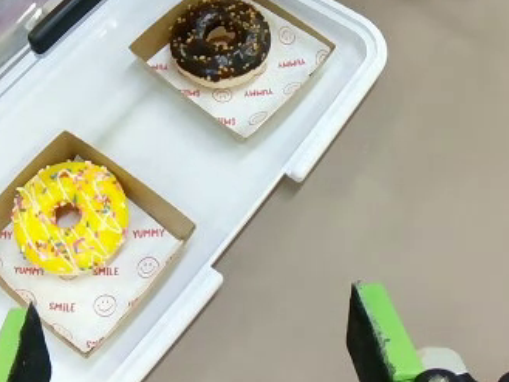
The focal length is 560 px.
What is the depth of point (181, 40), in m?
0.505
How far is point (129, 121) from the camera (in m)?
0.499
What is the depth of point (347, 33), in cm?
51.4
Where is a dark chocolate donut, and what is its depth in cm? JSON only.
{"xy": [214, 59], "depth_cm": 49.0}
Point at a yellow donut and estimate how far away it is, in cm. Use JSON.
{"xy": [85, 189], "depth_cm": 43.3}
